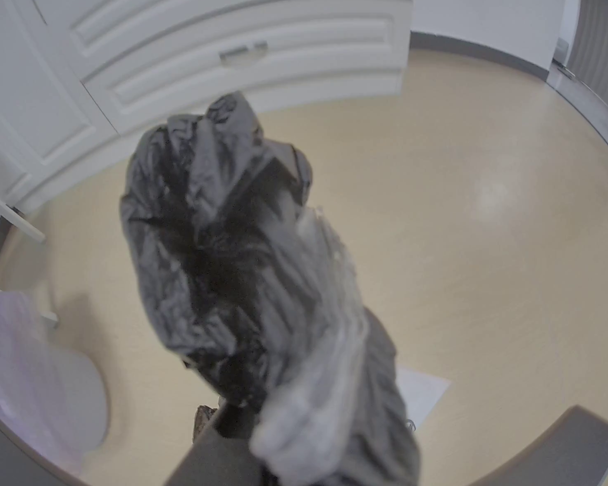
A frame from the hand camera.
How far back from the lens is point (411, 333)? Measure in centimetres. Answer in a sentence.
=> Point (411, 333) sits about 24.3 centimeters away.
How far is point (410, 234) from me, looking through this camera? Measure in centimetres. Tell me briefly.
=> 30.8 centimeters.
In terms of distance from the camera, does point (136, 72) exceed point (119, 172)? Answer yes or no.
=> no
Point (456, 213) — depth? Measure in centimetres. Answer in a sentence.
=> It's roughly 32.0 centimeters from the lens.
